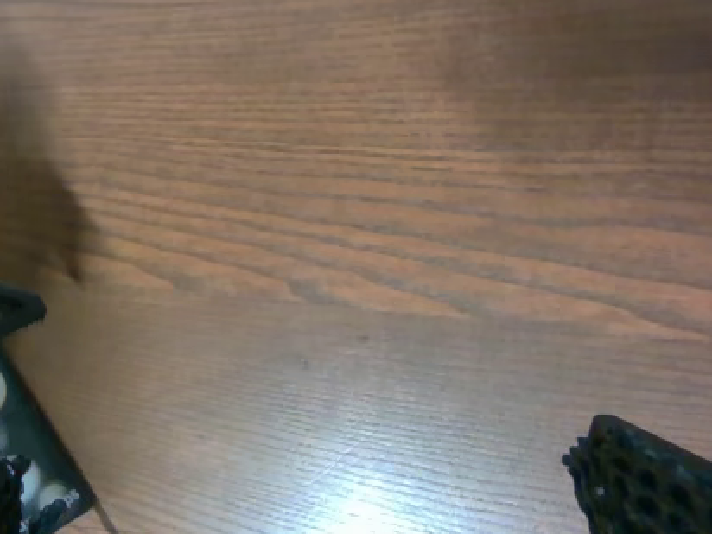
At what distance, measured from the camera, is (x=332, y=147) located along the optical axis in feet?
1.095

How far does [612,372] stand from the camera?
28.9 centimetres

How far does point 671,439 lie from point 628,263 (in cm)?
8.5

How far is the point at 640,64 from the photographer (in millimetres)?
299

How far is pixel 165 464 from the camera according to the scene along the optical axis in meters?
0.342

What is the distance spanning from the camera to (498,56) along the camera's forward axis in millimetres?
316

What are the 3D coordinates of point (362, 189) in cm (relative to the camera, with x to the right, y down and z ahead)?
(0.2, -4.5, 32.7)

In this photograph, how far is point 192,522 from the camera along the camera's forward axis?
1.096 ft

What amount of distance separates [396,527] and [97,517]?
201 mm

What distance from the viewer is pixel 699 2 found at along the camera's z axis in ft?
0.970

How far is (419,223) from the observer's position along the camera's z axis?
12.51 inches

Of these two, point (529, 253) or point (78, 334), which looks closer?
point (529, 253)

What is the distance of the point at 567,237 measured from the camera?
0.300 meters

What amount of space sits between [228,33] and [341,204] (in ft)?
0.457

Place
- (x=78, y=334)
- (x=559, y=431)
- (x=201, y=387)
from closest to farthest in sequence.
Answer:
(x=559, y=431) → (x=201, y=387) → (x=78, y=334)

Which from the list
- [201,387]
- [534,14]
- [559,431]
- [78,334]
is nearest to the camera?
[559,431]

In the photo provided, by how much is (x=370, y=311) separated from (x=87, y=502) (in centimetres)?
23.1

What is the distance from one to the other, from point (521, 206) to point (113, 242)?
258 mm

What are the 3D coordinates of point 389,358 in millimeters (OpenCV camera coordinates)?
(18, 51, 315)

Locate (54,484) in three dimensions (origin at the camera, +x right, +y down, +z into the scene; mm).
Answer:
(-194, 141, 334)

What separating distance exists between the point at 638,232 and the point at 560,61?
96 millimetres

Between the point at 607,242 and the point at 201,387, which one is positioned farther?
the point at 201,387

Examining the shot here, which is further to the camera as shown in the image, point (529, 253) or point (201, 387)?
point (201, 387)
